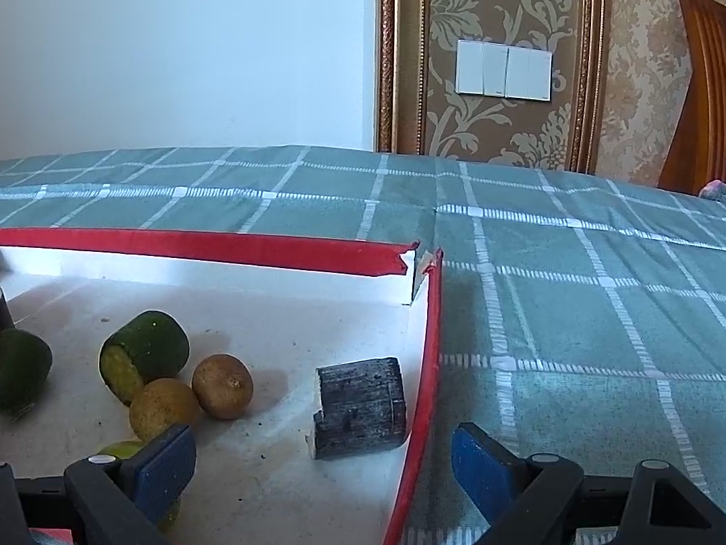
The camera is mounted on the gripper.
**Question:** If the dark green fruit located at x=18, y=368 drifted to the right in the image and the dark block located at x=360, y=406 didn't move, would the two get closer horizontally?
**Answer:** yes

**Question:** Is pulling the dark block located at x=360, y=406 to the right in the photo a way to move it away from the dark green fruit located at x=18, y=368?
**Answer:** yes

